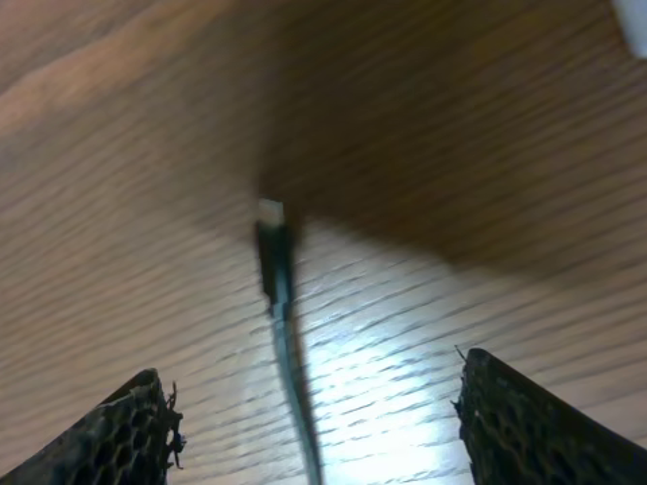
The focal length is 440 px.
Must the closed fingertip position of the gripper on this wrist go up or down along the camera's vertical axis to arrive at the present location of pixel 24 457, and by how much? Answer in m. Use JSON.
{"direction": "down", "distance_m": 0.054}

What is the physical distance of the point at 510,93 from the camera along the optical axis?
0.408ft

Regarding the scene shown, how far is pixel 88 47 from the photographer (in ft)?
0.451

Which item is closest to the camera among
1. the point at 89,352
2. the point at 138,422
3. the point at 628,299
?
the point at 138,422

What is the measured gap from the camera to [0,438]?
0.562 ft

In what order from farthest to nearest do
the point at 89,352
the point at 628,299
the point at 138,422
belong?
the point at 89,352 > the point at 628,299 > the point at 138,422

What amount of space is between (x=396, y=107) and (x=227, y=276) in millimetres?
76

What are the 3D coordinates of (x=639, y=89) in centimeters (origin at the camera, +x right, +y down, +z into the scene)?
(8.4, -4.1, 12.0)

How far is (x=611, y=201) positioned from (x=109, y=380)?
17.6 cm

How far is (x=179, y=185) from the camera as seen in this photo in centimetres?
14.2

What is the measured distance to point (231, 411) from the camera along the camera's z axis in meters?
0.154

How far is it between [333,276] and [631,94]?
3.78 inches

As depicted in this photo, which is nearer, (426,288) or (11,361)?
(426,288)

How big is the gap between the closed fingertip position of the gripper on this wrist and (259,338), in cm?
5.6

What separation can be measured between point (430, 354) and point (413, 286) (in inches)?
0.91

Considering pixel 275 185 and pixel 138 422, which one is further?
pixel 275 185

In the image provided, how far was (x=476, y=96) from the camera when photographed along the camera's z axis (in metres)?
0.126

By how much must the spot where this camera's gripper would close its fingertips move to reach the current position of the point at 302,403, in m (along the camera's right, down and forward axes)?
(-0.001, 0.021, 0.055)

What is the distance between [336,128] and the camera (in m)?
0.132

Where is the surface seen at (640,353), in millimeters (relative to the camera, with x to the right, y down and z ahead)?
(93, 33, 133)

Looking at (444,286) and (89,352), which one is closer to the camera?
(444,286)

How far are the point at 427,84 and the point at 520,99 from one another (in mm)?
26

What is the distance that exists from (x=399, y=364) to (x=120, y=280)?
10.0 centimetres

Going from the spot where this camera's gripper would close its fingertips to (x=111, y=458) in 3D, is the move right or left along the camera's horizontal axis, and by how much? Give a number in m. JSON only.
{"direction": "left", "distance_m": 0.028}

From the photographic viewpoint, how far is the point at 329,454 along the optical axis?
0.152 metres

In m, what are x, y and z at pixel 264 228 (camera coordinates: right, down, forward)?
(-0.019, -0.004, 0.137)

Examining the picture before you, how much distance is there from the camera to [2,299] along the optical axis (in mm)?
159
